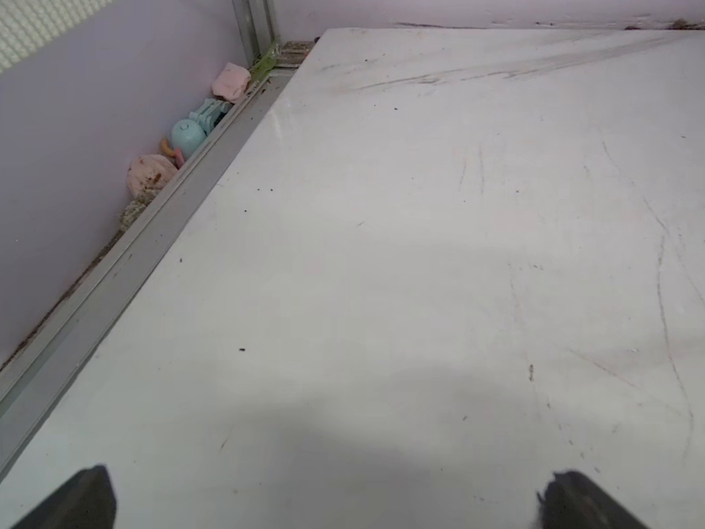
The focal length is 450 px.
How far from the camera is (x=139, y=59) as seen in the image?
0.32 meters

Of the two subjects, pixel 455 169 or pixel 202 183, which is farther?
pixel 202 183

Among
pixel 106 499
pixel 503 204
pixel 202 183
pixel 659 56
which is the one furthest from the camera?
pixel 659 56

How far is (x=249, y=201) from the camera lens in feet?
0.95

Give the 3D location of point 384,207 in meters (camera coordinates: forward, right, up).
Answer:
(0.271, 0.019, 0.033)

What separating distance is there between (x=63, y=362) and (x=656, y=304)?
29.2 cm

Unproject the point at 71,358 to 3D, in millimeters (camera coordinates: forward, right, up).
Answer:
(235, -149, -46)

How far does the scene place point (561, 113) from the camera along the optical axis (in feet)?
1.01

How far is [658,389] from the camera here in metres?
0.18

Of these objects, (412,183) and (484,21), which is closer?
(412,183)

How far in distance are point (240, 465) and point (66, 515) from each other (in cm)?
10.9

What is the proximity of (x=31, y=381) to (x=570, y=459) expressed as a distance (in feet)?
0.84

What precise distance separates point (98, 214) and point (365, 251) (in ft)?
0.63

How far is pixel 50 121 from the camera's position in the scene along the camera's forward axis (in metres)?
0.26

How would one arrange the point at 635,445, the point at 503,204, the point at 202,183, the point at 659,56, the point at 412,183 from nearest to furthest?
the point at 635,445, the point at 503,204, the point at 412,183, the point at 202,183, the point at 659,56

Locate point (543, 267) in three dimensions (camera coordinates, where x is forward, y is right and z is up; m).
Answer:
(0.229, 0.095, -0.001)

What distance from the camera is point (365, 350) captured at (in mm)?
211

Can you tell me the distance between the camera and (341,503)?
171mm

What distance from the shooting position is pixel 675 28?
0.36 meters

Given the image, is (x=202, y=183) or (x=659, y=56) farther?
(x=659, y=56)

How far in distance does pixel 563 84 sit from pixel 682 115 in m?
0.08

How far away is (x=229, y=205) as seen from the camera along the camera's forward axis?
0.954ft

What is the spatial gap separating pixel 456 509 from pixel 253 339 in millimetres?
113
